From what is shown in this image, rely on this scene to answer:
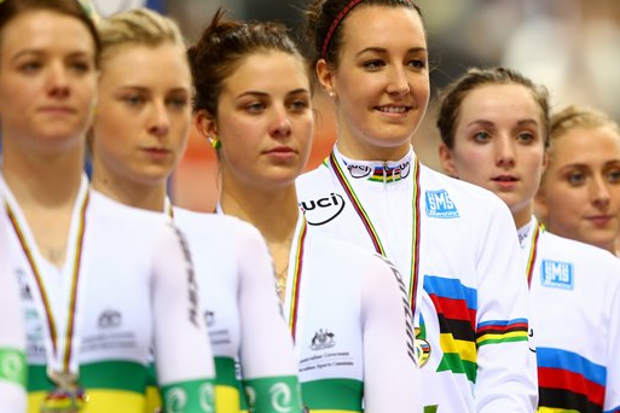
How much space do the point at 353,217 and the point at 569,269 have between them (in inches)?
69.5

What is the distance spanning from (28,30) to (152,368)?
40.6 inches

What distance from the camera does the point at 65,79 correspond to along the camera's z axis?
818 centimetres

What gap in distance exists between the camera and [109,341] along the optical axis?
833 cm

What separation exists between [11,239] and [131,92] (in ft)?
2.42

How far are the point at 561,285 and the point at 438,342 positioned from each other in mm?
1824

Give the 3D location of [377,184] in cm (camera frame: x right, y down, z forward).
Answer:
(23, -8, 1147)

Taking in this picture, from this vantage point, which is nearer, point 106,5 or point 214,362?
point 214,362

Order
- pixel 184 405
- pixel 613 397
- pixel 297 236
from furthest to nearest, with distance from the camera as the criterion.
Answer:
pixel 613 397
pixel 297 236
pixel 184 405

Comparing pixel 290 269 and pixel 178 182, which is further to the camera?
pixel 178 182

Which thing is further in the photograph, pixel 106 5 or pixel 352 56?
pixel 106 5

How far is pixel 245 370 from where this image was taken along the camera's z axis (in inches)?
356

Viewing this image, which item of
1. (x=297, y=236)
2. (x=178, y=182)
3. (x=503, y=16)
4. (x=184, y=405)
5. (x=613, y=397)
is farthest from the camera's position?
(x=503, y=16)

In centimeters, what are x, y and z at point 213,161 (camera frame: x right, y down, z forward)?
(-70, -33, 2452)

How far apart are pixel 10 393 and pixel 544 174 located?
694cm

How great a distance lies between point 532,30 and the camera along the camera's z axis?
1274 inches

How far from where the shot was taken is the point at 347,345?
31.8 feet

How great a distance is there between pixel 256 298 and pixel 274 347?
0.14 meters

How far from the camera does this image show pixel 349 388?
9.68 m

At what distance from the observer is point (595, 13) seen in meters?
34.4

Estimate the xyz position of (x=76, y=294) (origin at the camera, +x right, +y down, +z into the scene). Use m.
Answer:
(-0.57, 0.21, 8.26)

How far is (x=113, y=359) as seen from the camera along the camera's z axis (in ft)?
27.4

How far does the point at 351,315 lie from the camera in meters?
9.73
